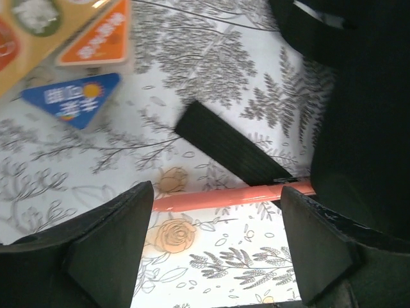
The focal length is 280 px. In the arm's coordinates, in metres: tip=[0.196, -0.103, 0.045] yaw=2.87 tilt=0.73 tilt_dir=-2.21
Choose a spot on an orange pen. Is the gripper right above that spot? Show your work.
Orange pen: pixel (201, 199)
Spot straight below the gripper: (197, 174)
Error right in the image ≈ 0.002 m
Error up in the image ≈ -0.017 m
Image right, in the arm's axes = (cos(yaw), sin(yaw)) = (cos(2.87), sin(2.87)) = (-0.963, 0.268)
Image up, in the arm's axes = (-sin(yaw), cos(yaw)) = (-0.268, -0.963)
Move = error right · image right + error up · image up = 0.002 · (-0.963, 0.268) + (-0.017) · (-0.268, -0.963) = (0.003, 0.017) m
New position = tip + move = (0.196, -0.103) + (0.003, 0.017) = (0.199, -0.086) m
Length of the move = √(0.003² + 0.017²) = 0.017 m
Lined up (within 0.02 m)? 0.017 < 0.02, so yes
